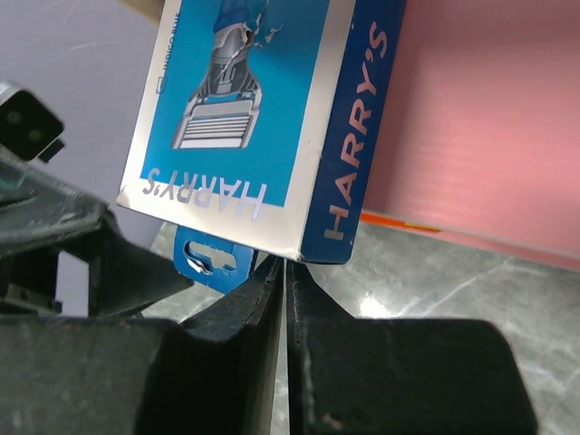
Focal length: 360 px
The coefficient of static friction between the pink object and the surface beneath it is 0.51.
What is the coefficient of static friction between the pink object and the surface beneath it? The coefficient of static friction is 0.51.
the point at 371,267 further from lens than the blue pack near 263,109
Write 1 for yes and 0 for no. 1
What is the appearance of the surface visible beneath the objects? The surface is grey with lighter, marble-like veining.
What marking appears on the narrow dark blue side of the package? The name "HARRY'S" is printed there in light capital letters.
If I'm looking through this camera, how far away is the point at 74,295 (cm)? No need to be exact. 55
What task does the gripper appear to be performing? Grasping or handling a retail package.
